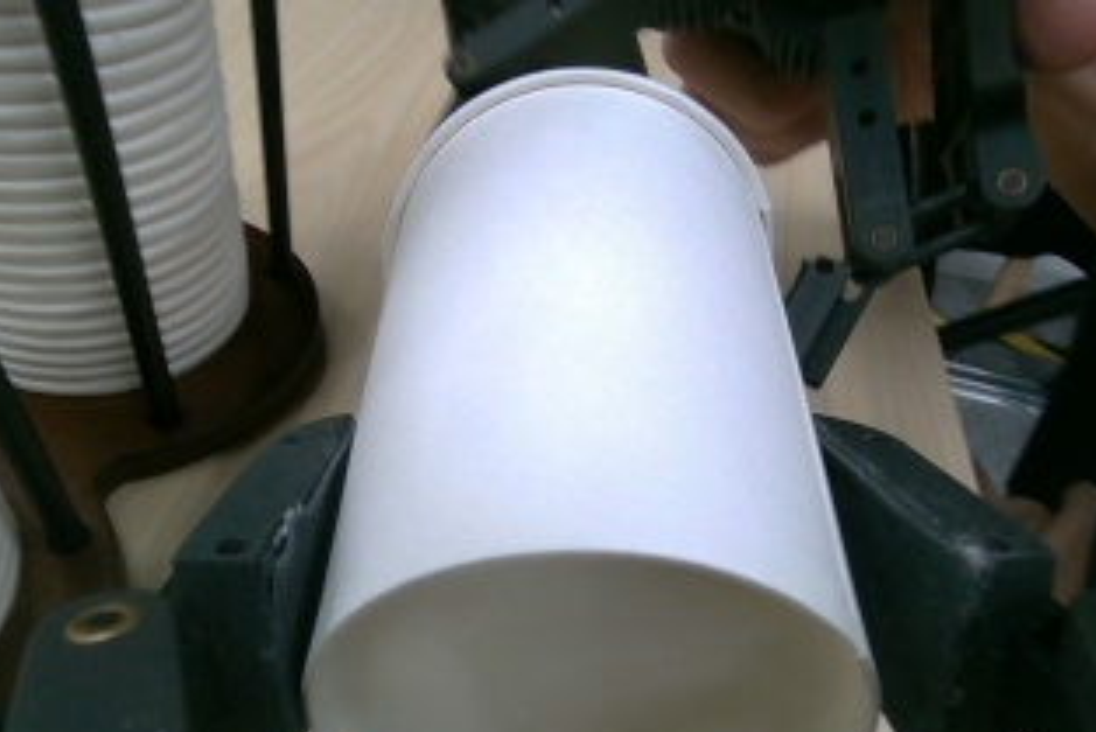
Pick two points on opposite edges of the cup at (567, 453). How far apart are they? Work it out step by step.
True size: about 4.7 cm
Opposite edges: (351, 453), (817, 453)
Size in pixels = 817 - 351 = 466 px
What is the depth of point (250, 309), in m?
0.22
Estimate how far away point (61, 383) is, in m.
0.18
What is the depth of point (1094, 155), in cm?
23.1
